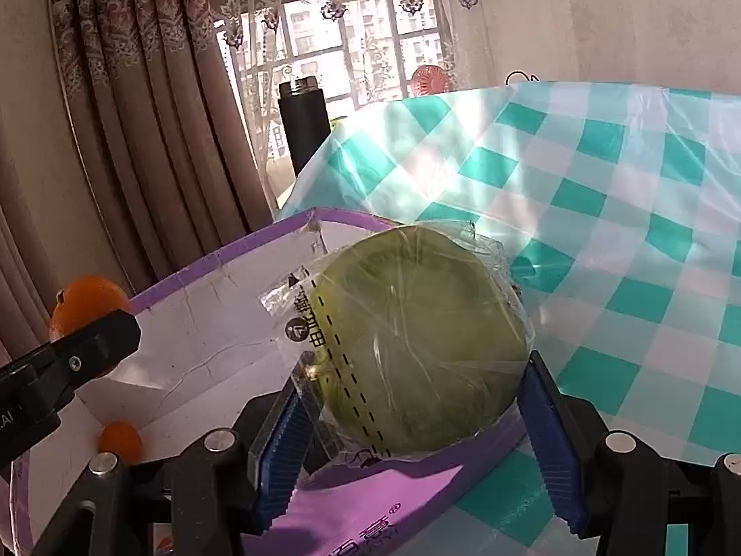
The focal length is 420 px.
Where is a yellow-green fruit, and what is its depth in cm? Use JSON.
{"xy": [431, 347], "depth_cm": 10.3}
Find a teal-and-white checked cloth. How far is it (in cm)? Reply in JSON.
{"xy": [739, 274], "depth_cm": 34.9}
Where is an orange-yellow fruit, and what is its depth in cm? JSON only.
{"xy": [119, 439], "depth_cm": 26.5}
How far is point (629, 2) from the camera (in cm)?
83.6
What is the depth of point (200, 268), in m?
0.33
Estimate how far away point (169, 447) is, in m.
0.29
